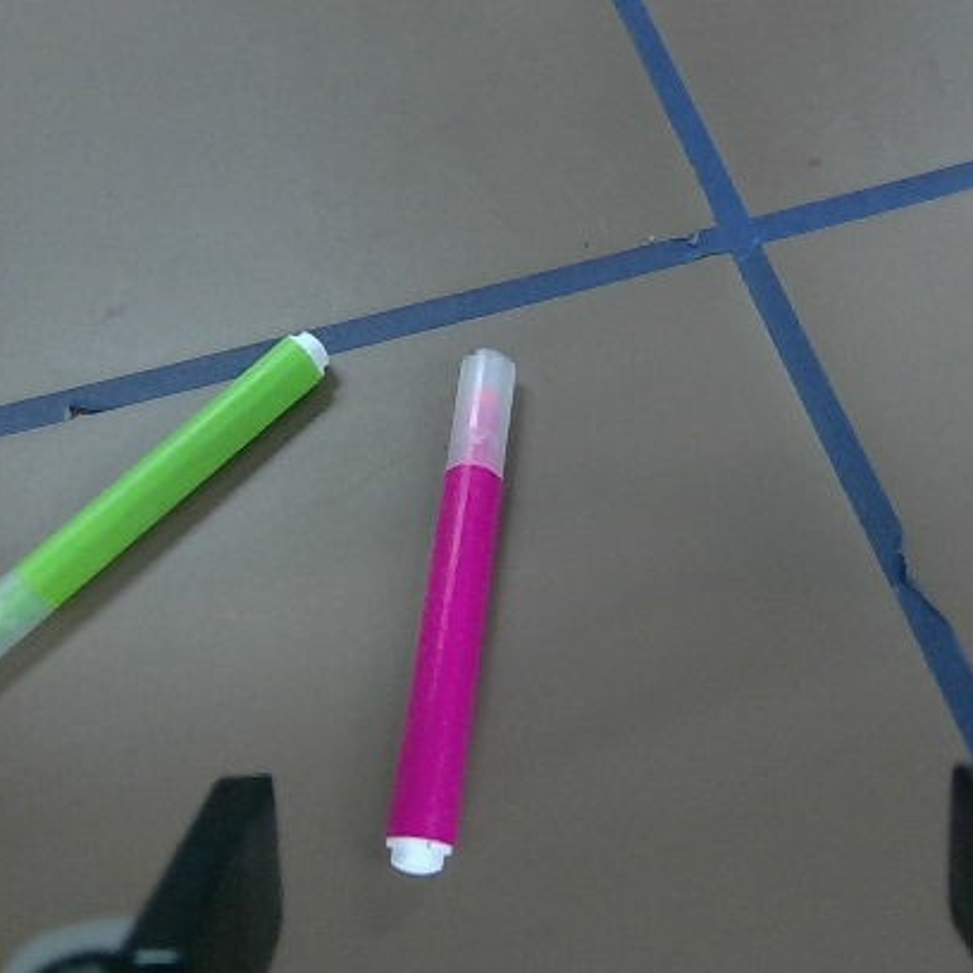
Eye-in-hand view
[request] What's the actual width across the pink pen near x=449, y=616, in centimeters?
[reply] I'd put it at 1.6 centimeters.
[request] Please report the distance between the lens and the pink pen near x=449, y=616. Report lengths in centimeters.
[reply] It's roughly 27.4 centimeters from the lens.
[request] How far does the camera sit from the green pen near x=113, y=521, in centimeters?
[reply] Approximately 28.6 centimeters.
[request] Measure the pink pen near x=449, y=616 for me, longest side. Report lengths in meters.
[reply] It comes to about 0.135 meters.
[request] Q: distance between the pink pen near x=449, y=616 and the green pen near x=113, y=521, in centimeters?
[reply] Approximately 9.1 centimeters.
